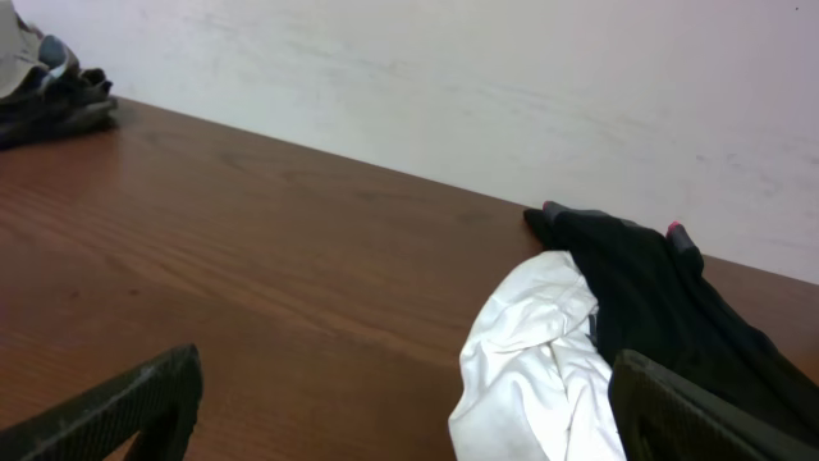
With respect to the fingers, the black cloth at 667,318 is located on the right.
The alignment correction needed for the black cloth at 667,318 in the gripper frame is 23.9 cm right and 16.1 cm down.
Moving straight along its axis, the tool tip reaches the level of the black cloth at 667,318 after 24.1 cm.
